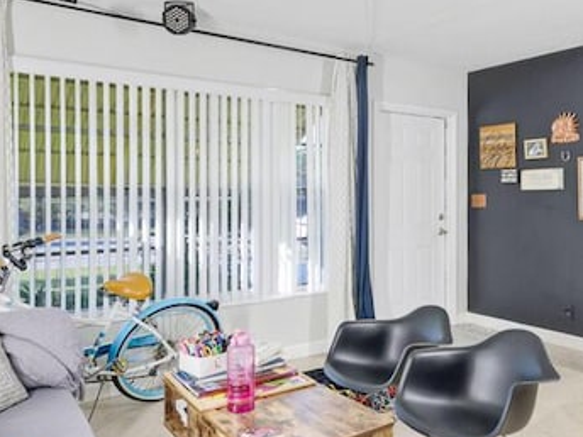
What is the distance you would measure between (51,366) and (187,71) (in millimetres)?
2069

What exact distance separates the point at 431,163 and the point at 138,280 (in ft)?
9.40

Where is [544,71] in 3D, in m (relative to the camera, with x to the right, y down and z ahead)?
(2.14, -1.24, 4.28)

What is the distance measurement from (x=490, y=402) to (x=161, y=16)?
3080 mm

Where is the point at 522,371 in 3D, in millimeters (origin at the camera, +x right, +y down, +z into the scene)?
(915, 606, 2066)

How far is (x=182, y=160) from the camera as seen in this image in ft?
12.6

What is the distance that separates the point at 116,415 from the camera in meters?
3.37

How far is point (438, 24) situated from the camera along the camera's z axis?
369 centimetres

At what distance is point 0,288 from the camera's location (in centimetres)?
309

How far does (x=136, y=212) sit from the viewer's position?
3716mm

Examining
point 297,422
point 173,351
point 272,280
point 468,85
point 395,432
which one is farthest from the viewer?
point 468,85

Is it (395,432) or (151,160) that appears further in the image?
(151,160)

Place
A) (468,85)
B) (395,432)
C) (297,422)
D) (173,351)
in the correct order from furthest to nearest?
(468,85), (173,351), (395,432), (297,422)

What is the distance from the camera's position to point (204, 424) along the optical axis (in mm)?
2197

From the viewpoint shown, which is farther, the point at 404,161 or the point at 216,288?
the point at 404,161

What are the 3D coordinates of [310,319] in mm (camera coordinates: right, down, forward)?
(177, 791, 4380)

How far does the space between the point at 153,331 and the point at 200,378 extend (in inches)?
45.8

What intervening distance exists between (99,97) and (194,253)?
1170 millimetres

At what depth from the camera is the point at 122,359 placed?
3.44 metres

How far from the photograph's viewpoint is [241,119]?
405 cm

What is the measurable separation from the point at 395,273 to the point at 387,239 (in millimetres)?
335

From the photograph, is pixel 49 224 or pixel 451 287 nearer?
pixel 49 224

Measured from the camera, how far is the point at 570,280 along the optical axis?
413 centimetres
